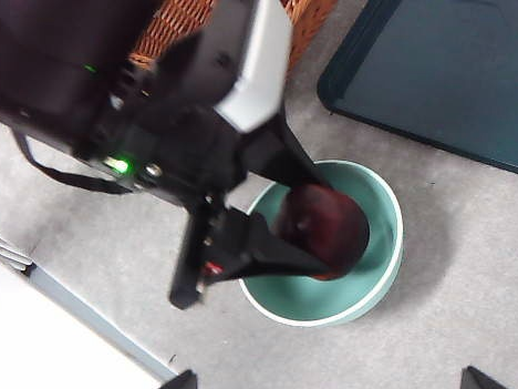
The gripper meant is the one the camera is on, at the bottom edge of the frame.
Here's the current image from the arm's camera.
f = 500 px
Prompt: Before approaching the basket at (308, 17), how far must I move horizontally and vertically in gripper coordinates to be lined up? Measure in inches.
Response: Left by 0.7in / up by 4.5in

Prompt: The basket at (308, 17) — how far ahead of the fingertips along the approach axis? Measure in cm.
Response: 38.6cm

